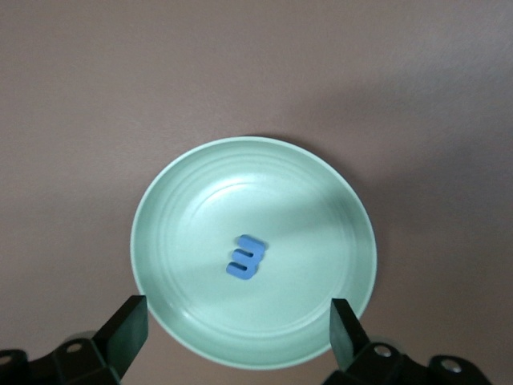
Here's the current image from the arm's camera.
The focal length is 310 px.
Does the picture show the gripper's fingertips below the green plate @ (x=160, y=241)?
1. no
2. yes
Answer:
2.
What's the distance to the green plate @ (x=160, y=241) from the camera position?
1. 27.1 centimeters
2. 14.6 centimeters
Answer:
1.
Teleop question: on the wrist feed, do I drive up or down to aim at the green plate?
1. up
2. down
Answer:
1.
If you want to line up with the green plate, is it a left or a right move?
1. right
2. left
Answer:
2.
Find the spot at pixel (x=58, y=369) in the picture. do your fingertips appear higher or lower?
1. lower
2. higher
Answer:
2.
